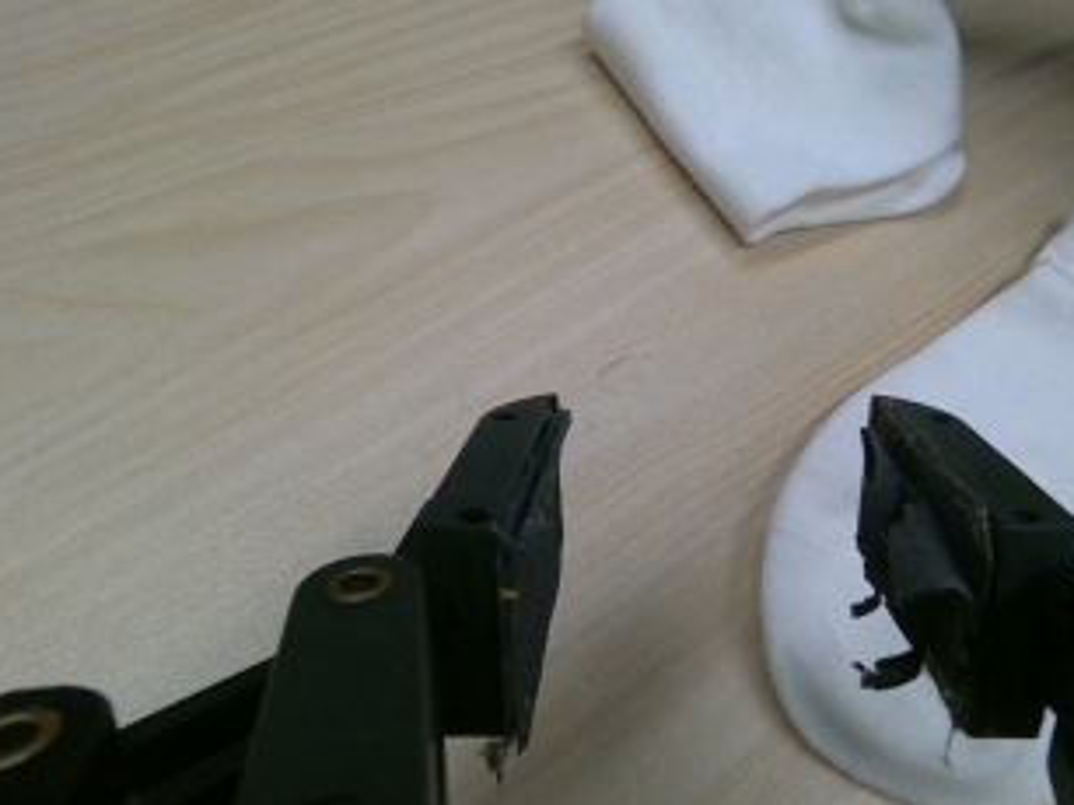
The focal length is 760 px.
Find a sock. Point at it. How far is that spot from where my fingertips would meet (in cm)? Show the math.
Where the fingertips would meet: at (715, 470), depth ≈ 11.4 cm
Sock: at (792, 96), depth ≈ 19.7 cm
Ahead = object depth − fingertip depth = 19.7 − 11.4 = 8.3 cm
Right of the fingertips ≈ 2.7 cm
Down from the fingertips ≈ -9.2 cm
Distance = √(ahead² + right² + down²) = √(8.3² + 2.7² + (-9.2)²) = 12.7 cm
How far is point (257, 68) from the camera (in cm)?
18.6
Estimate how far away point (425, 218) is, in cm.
17.1
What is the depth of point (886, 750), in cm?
12.9
